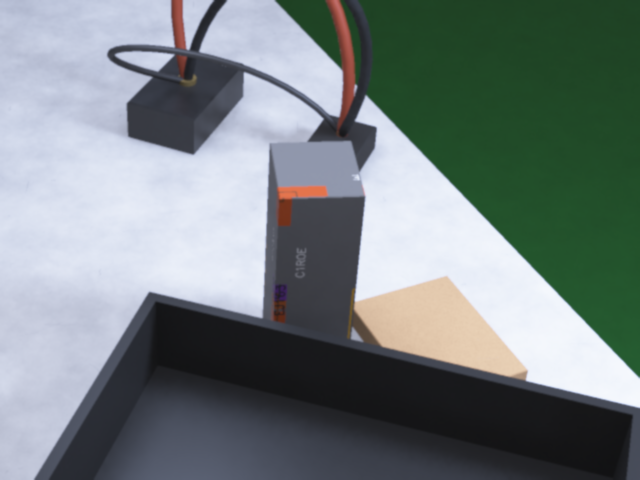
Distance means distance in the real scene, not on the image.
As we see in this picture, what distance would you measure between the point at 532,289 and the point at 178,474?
0.391m

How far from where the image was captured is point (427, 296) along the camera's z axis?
1.077 metres

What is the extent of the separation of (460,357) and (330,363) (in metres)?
0.126

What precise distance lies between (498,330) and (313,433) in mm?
213

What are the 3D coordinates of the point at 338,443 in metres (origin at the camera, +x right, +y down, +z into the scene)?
(0.015, 0.162, 0.957)

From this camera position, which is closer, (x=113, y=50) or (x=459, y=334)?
(x=459, y=334)

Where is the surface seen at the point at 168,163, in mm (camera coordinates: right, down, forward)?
(-157, -79, 1249)

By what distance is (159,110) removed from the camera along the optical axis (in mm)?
1245

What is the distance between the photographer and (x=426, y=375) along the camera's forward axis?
936mm

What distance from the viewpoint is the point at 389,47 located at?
3.045 m

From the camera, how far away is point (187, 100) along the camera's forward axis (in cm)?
126.2

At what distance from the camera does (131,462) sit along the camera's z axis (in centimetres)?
92.9

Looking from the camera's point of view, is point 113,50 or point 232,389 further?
point 113,50

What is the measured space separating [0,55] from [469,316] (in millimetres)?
668

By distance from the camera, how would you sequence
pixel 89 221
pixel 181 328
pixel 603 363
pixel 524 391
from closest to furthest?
1. pixel 524 391
2. pixel 181 328
3. pixel 603 363
4. pixel 89 221

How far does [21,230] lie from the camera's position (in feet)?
3.768

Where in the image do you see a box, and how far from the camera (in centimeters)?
(313, 235), 92.5 centimeters

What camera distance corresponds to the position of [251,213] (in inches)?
46.89
